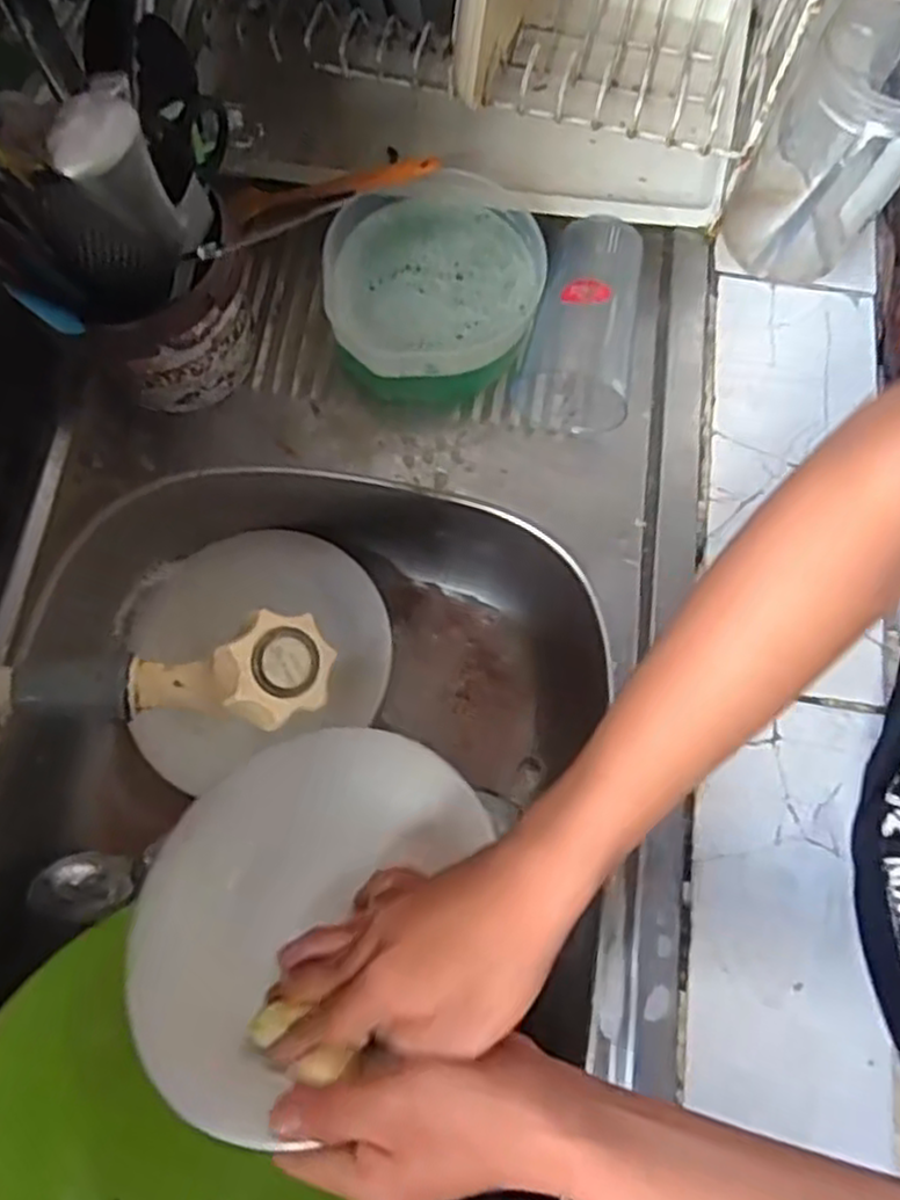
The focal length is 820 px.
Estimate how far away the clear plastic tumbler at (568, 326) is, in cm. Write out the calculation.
Opposite edges: (589, 218), (566, 434)
True size ~ 14.8 cm
Size in the image = sqrt((589 - 566)**2 + (434 - 218)**2) = 217 px
Depth = focal length * true size / size in the image = 820 * 14.8 / 217 = 55.9 cm
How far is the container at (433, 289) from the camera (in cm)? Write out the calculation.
Opposite edges: (444, 171), (442, 408)
True size ~ 16.5 cm
Size in the image = sqrt((444 - 442)**2 + (408 - 171)**2) = 237 px
Depth = focal length * true size / size in the image = 820 * 16.5 / 237 = 57.1 cm
